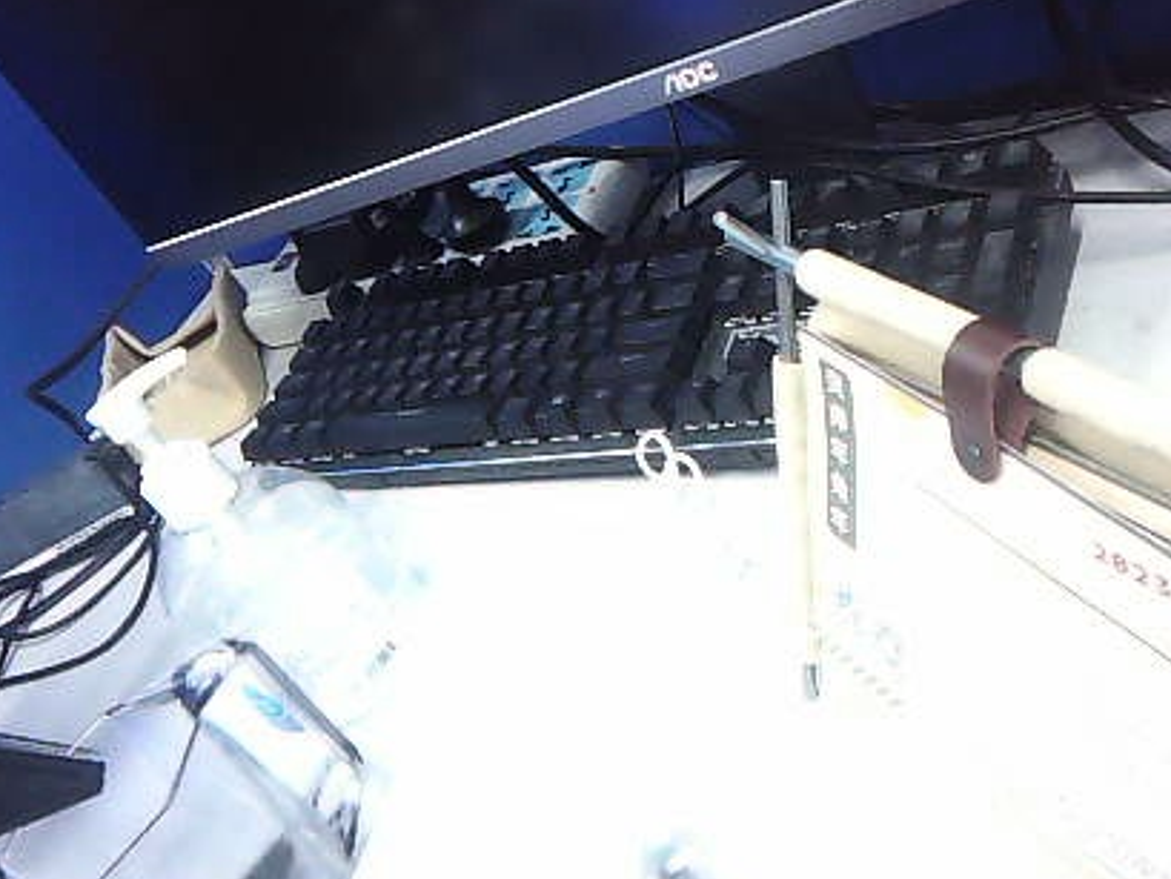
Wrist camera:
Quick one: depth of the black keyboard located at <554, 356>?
23.8 inches
